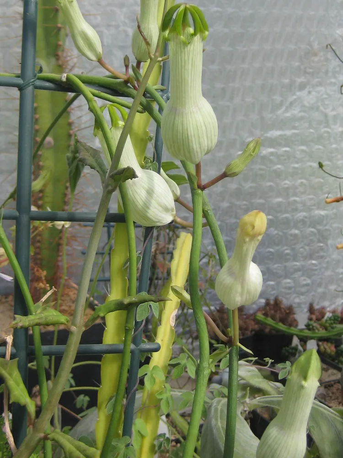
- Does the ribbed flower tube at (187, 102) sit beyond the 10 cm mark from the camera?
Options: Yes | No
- Yes
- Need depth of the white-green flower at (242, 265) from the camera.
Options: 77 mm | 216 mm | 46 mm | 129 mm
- 216 mm
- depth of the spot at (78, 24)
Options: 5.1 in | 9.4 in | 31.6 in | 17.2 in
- 9.4 in
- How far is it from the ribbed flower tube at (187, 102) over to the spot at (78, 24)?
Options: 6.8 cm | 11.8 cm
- 6.8 cm
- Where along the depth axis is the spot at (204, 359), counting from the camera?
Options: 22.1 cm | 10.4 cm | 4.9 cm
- 22.1 cm
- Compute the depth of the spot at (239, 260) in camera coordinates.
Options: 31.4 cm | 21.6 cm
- 21.6 cm
